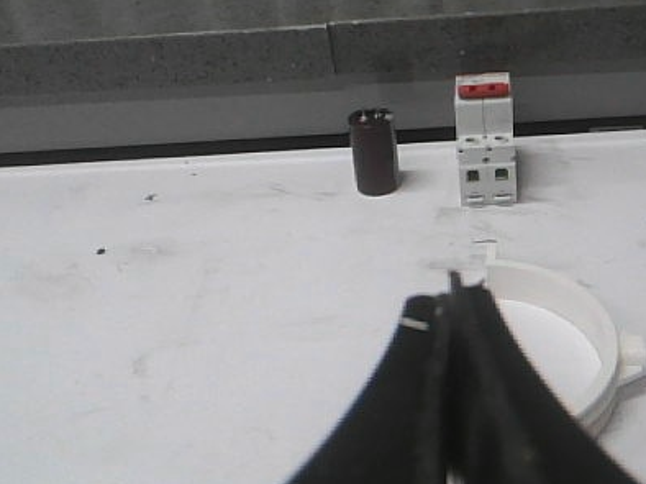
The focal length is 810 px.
**Question:** Exercise: find the lateral displacement from the fingertips to the dark cylinder.
[a] 4.7 cm to the left
[b] 4.7 cm to the right
**Answer:** [a] 4.7 cm to the left

**Question:** Looking at the image, does the white breaker sit to the right of the end effector?
[a] Yes
[b] No
**Answer:** [a] Yes

**Question:** Along the gripper's axis, how far is the white breaker ahead of the jaws?
[a] 23.9 cm
[b] 36.9 cm
**Answer:** [b] 36.9 cm

